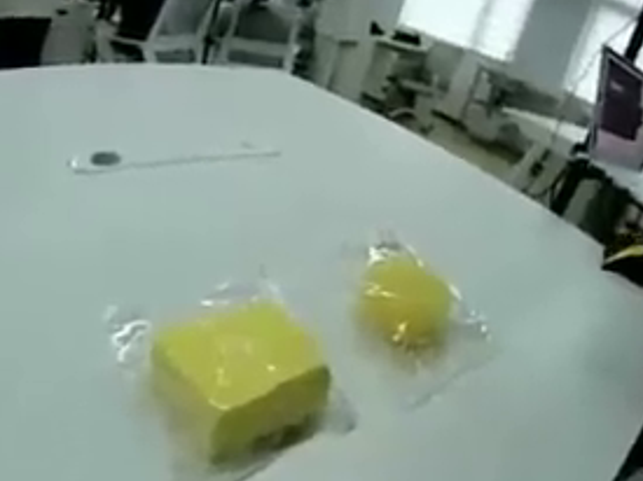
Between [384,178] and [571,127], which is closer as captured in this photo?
[384,178]

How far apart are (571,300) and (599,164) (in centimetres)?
45.5

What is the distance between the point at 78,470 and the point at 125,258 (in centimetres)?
20.6

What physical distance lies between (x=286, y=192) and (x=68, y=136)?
0.309m

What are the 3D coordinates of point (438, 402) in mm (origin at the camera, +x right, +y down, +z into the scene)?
(83, 114, 331)

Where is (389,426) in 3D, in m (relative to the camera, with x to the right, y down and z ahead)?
(0.043, 0.119, 0.301)

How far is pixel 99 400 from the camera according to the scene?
26.0 cm

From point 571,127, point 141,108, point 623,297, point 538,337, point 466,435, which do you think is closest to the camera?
point 466,435

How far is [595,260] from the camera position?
69.4 centimetres

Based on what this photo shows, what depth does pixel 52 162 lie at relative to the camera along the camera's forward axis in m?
0.518

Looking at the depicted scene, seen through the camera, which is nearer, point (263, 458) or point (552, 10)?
point (263, 458)

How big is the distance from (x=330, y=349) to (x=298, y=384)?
91 millimetres

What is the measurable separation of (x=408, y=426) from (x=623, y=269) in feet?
1.866

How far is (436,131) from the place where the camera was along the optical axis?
465.8 centimetres

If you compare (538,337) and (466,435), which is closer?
(466,435)

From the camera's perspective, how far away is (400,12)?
208.98 inches

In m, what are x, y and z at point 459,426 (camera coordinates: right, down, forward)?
(0.095, 0.127, 0.314)

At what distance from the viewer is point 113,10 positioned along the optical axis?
2515mm

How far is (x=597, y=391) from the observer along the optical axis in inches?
15.32

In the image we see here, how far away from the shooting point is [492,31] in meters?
4.649

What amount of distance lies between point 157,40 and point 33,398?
2.638 meters

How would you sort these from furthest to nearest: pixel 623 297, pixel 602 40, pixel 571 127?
pixel 602 40 → pixel 571 127 → pixel 623 297

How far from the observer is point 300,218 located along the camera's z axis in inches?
20.96
